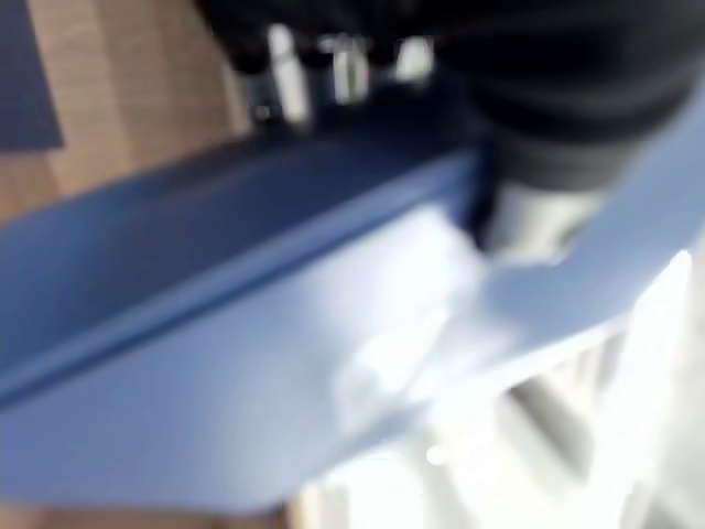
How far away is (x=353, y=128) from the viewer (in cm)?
9.2

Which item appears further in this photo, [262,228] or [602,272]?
[602,272]

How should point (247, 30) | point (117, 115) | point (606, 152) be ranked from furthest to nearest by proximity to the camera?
point (117, 115) > point (247, 30) > point (606, 152)

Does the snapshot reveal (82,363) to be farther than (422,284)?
No

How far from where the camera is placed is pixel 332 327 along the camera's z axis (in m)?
0.092

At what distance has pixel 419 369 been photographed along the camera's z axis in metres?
0.129

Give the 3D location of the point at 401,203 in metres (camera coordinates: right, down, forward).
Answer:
(0.009, -0.017, 0.074)

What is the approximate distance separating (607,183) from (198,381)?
4.00 inches

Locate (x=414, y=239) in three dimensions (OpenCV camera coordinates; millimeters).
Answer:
(13, -11, 81)

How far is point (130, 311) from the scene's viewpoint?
0.067 m

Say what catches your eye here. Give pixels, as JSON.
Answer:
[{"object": "folder", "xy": [220, 331]}]

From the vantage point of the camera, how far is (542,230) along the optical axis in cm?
7.7

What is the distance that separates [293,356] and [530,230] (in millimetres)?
67

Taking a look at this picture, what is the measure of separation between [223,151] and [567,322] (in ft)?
0.493

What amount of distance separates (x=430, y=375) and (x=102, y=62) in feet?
1.583

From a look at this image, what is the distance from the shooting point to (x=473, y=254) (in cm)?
9.3

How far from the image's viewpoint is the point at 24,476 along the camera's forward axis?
103 millimetres

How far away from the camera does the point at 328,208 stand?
0.073m
